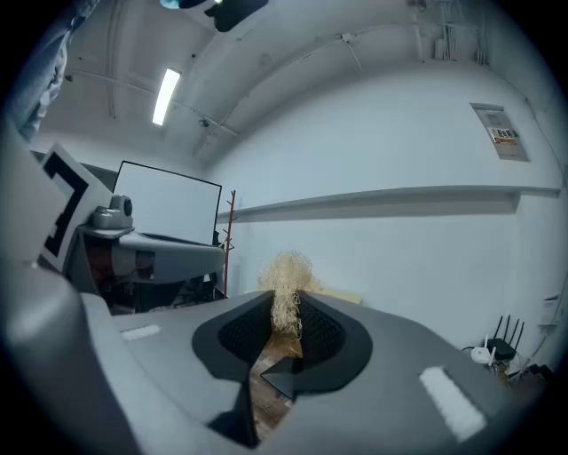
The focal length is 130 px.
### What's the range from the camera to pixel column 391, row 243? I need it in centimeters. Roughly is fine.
Close to 76 cm.

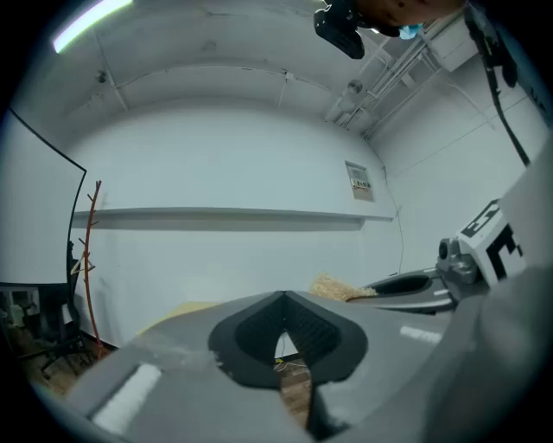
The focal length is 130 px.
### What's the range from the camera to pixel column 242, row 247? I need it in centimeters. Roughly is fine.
Close to 102 cm.

